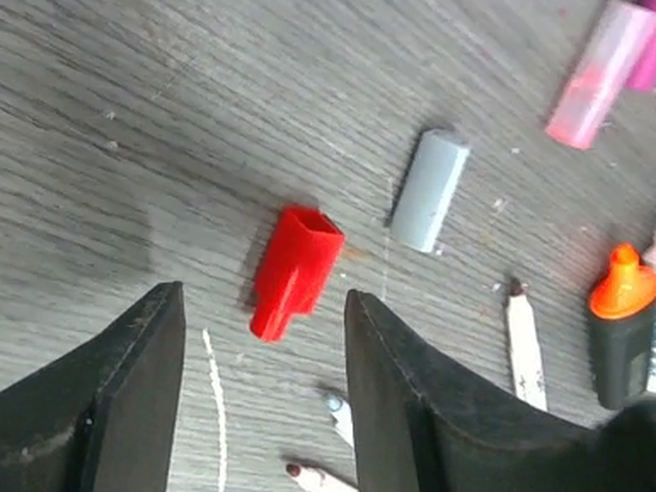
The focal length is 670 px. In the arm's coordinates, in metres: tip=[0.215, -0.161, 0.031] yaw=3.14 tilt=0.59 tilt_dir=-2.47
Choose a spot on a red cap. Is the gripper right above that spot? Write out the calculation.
Red cap: pixel (307, 240)
Going straight down, the gripper lands at: (227, 261)
Gap right in the picture ~ 0.015 m
Gap up in the picture ~ 0.009 m
Picture right, in the arm's axes = (cos(yaw), sin(yaw)) = (cos(3.14), sin(3.14)) = (-1.000, 0.002)
Picture up, in the arm's axes = (-sin(yaw), cos(yaw)) = (-0.002, -1.000)
Move = gap right * picture right + gap up * picture up = 0.015 * (-1.000, 0.002) + 0.009 * (-0.002, -1.000) = (-0.015, -0.009) m
New position = tip + move = (0.215, -0.161) + (-0.015, -0.009) = (0.200, -0.170) m
Distance to move = sqrt((-0.015)**2 + (-0.009)**2) = 0.017 m
Lined up (within 0.02 m)? 0.017 < 0.02, so yes
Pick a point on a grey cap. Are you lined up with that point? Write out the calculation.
Grey cap: pixel (438, 159)
Going straight down, the gripper lands at: (227, 261)
Gap right in the picture ~ 0.054 m
Gap up in the picture ~ 0.021 m
Picture right, in the arm's axes = (cos(yaw), sin(yaw)) = (cos(3.14), sin(3.14)) = (-1.000, 0.002)
Picture up, in the arm's axes = (-sin(yaw), cos(yaw)) = (-0.002, -1.000)
Move = gap right * picture right + gap up * picture up = 0.054 * (-1.000, 0.002) + 0.021 * (-0.002, -1.000) = (-0.054, -0.021) m
New position = tip + move = (0.215, -0.161) + (-0.054, -0.021) = (0.161, -0.182) m
Distance to move = sqrt((-0.054)**2 + (-0.021)**2) = 0.058 m
Lined up (within 0.02 m)? 0.058 >= 0.02, so no
